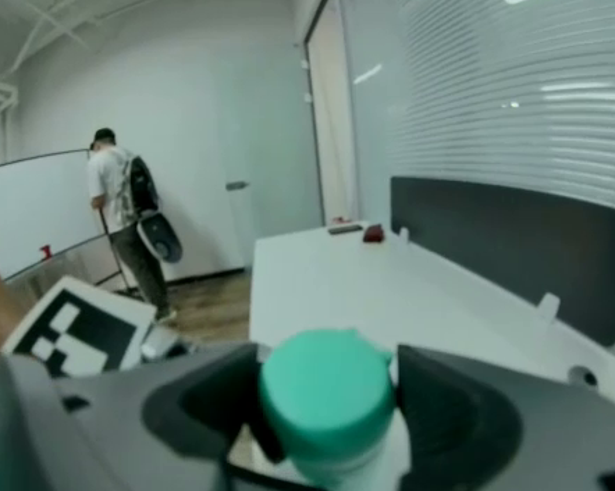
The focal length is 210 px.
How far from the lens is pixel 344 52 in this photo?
2.990 ft

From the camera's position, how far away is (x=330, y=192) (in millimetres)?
2291

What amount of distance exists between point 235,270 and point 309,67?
2285 millimetres

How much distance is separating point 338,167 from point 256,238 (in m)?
1.176

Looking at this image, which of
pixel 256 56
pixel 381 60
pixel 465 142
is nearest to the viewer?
pixel 465 142

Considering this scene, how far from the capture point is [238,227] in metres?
2.082

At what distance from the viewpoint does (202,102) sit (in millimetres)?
1744

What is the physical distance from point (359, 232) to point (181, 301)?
6.452 ft

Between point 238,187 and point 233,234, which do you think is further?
point 233,234

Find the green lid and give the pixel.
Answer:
[326,398]

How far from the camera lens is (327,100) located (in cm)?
185.8

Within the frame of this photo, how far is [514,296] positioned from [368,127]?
0.922 meters

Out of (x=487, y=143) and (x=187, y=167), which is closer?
(x=487, y=143)

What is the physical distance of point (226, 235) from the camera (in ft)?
7.265

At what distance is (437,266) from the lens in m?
0.562

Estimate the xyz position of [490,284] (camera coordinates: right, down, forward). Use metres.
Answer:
(0.469, 0.101, 0.423)

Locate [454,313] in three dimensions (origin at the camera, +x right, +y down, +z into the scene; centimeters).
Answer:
(30.9, 14.6, 37.2)

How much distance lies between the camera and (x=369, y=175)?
3.315 ft
